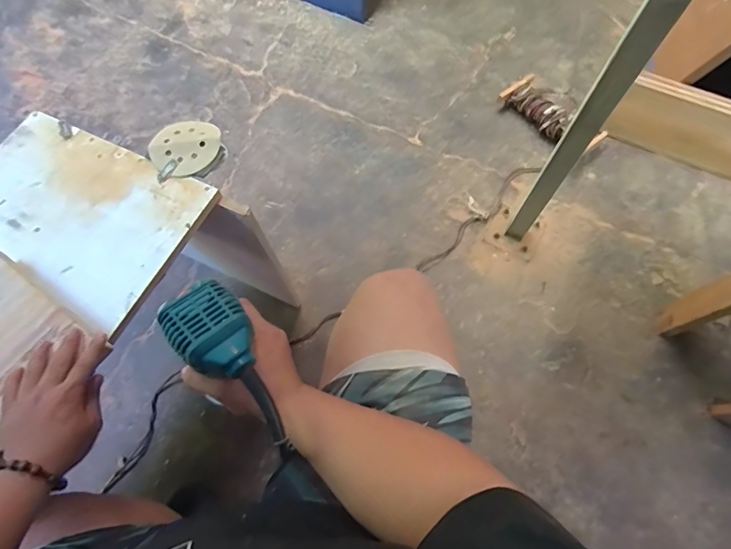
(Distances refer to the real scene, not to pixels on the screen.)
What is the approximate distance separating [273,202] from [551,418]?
0.987 m

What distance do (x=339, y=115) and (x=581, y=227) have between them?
33.78 inches

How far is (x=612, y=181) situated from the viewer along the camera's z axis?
50.69 inches

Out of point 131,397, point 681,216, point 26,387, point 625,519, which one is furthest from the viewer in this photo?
point 681,216

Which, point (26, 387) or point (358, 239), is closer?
point (26, 387)

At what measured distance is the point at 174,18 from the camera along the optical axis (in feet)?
5.284

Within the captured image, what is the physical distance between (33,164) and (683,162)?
1.663 m

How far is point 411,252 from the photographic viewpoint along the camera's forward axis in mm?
1219

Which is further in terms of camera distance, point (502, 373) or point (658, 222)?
point (658, 222)

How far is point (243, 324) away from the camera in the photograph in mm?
394

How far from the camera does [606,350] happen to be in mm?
1105

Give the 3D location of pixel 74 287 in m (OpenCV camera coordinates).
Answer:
(-0.447, 0.020, 0.650)

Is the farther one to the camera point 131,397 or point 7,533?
point 131,397

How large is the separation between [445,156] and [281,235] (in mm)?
581

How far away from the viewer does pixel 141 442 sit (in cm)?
104.2

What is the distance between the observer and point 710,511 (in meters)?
0.924

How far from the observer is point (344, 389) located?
48.3 centimetres

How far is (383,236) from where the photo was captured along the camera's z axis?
1.235m

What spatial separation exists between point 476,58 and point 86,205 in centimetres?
134.8

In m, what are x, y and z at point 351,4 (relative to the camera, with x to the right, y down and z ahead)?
(-0.053, -1.062, 1.629)

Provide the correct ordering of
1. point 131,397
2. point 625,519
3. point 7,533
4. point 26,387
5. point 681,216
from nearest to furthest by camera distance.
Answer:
point 7,533
point 26,387
point 625,519
point 131,397
point 681,216

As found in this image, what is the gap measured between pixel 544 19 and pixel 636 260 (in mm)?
1037

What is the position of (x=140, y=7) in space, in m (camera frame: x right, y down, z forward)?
(-0.908, -1.078, 1.702)
